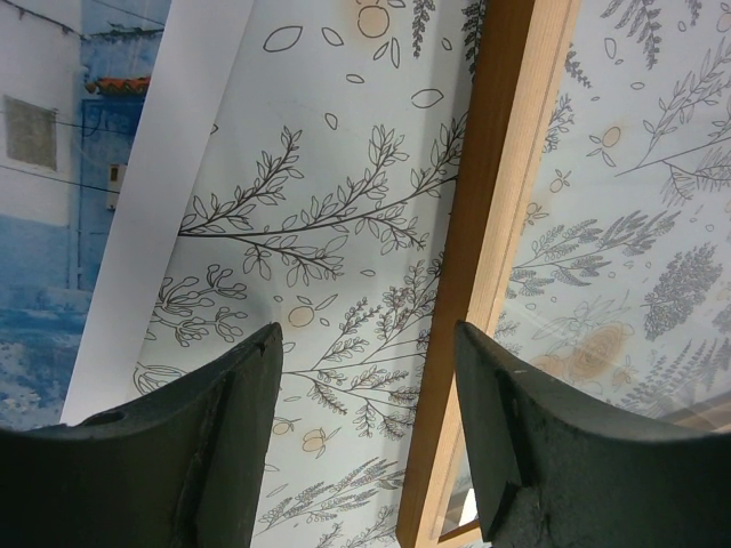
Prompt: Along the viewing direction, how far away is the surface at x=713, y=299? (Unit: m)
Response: 0.269 metres from the camera.

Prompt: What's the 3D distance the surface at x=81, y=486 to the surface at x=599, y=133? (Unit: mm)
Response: It's about 183 millimetres.

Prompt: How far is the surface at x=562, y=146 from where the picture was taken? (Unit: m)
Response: Approximately 0.163 metres.

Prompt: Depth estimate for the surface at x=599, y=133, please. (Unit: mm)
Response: Somewhere near 166 millimetres.

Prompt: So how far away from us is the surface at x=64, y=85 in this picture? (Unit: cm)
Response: 9.7 centimetres.

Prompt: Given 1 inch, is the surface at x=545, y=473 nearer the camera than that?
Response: no

